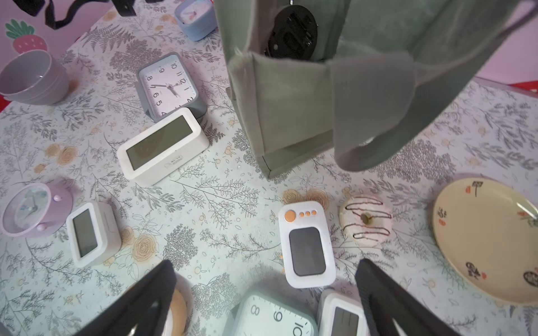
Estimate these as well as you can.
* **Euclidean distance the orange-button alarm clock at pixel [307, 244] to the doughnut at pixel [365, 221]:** 9.2 cm
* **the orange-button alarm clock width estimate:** 6.6 cm
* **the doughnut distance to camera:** 27.0 cm
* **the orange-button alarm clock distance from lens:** 25.5 cm
